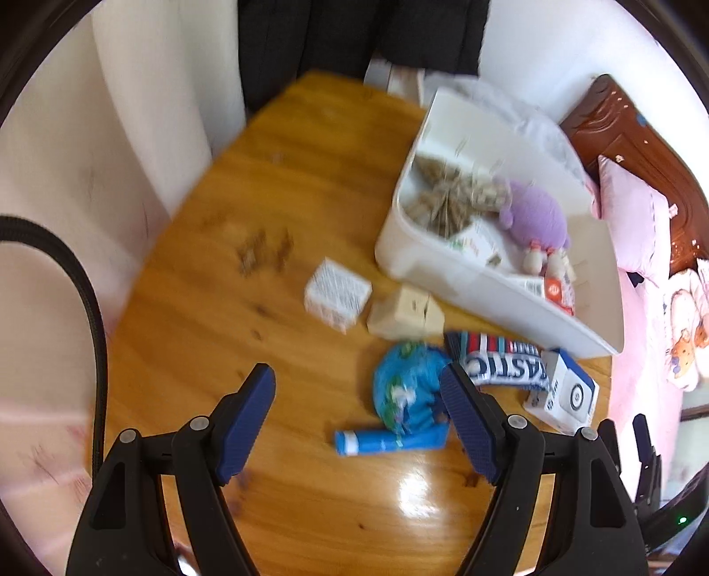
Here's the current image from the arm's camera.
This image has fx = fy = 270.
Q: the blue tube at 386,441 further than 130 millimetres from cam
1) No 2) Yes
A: 2)
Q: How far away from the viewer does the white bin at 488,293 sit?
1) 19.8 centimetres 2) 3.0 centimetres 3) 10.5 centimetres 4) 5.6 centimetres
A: 1)
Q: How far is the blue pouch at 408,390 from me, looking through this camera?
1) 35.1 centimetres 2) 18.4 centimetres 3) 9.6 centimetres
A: 2)
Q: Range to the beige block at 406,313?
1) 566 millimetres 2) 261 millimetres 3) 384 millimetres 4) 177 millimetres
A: 4)
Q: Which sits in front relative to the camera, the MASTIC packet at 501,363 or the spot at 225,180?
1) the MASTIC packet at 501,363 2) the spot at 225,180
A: 1)
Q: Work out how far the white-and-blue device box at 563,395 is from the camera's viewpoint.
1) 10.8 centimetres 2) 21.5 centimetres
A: 2)
